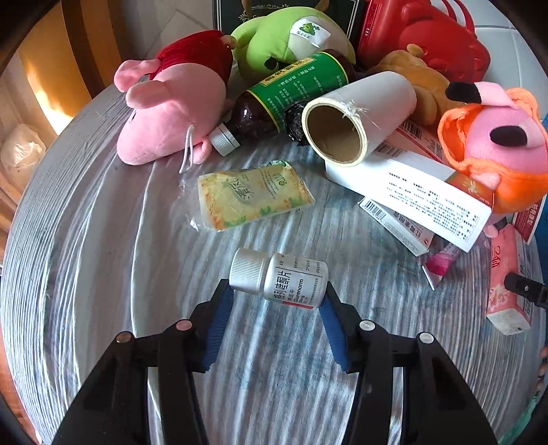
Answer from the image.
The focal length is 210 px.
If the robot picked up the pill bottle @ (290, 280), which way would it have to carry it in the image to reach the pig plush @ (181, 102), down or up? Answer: Up.
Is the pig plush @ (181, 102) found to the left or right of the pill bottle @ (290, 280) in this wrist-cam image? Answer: Left.
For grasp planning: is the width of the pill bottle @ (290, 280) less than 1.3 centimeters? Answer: No.
